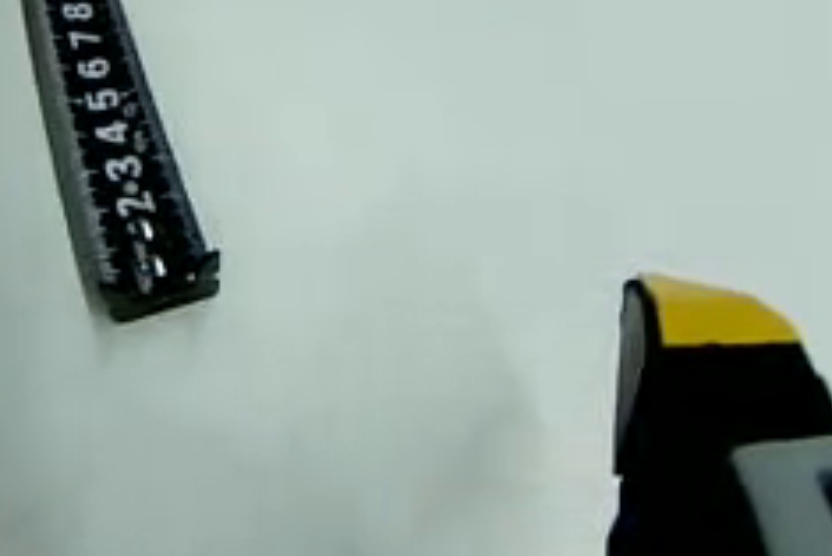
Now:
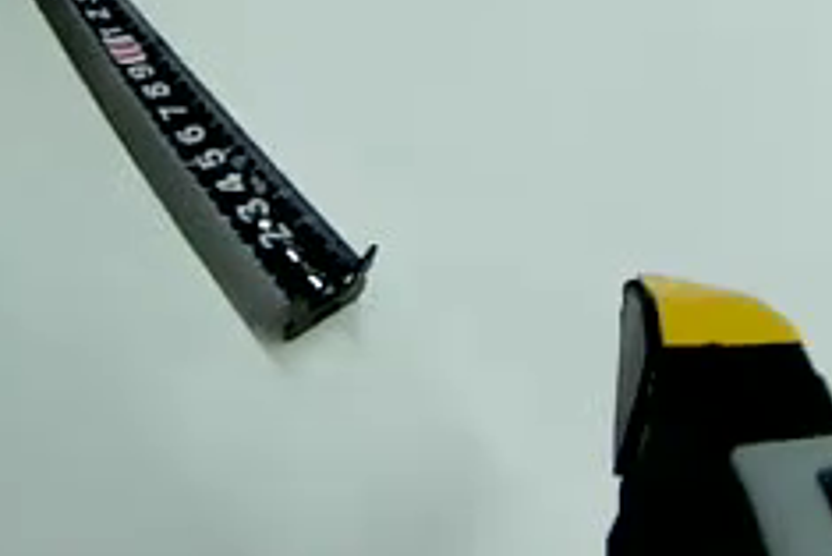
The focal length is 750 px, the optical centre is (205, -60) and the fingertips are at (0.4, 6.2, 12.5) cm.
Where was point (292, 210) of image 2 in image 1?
[162, 180]
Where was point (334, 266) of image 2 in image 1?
[182, 257]
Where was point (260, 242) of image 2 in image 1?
[116, 208]
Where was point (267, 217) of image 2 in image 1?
[136, 181]
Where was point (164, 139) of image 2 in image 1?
[60, 70]
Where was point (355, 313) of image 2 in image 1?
[199, 310]
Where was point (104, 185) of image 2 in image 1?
[9, 107]
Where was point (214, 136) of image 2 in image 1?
[116, 75]
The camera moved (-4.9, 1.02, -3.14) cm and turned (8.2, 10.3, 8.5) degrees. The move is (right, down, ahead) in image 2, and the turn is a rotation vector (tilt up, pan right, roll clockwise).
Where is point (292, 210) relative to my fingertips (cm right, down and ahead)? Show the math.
In image 1: (162, 180)
Lens distortion: small
With the camera's turn undone = (162, 180) rotated by (-8.2, -10.3, -8.5) degrees = (65, 327)
Parallax in x = 65 − 292 = -227 px
Pixels from centre = 65 − 205 = -140 px
Depth = (focal length × move right − pixels from centre × move ahead) ÷ parallax = (750 × (-4.9) − (-140) × (-3.14)) ÷ (-227) = (-3675 − 439.6) ÷ (-227) = -4114.6 ÷ (-227) = 18.1 cm
Right of the camera ≈ 2.2 cm
Down from the camera ≈ 6.9 cm
Offset = (right, down, depth) − fingertips = (2.2, 6.9, 18.1) − (0.4, 6.2, 12.5) = (1.8, 0.7, 5.6) cm
If I closed now, would that point be between the fingertips? no
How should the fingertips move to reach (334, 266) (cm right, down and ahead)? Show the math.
In image 1: (182, 257)
Lens distortion: large, but it mostly cancels out here
With the camera's turn undone = (182, 257) rotated by (-8.2, -10.3, -8.5) degrees = (99, 410)
Parallax in x = 99 − 334 = -235 px
Pixels from centre = 99 − 205 = -106 px
Depth = (focal length × move right − pixels from centre × move ahead) ÷ parallax = (750 × (-4.9) − (-106) × (-3.14)) ÷ (-235) = (-3675 − 332.84) ÷ (-235) = -4007.84 ÷ (-235) = 17.1 cm
Right of the camera ≈ 3.2 cm
Down from the camera ≈ 8.1 cm
Offset = (right, down, depth) − fingertips = (3.2, 8.1, 17.1) − (0.4, 6.2, 12.5) = (2.8, 1.9, 4.6) cm
If I closed now, would that point be between the fingertips? no
